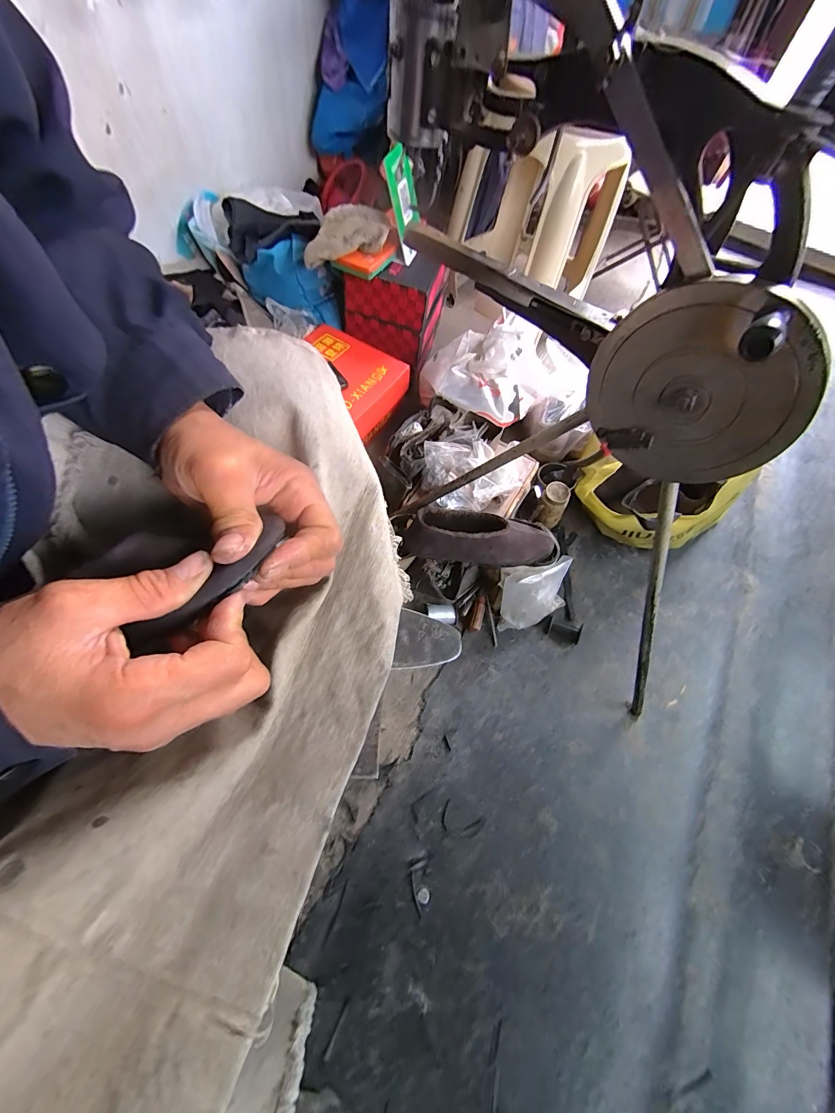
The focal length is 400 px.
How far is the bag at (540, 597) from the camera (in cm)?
67.3
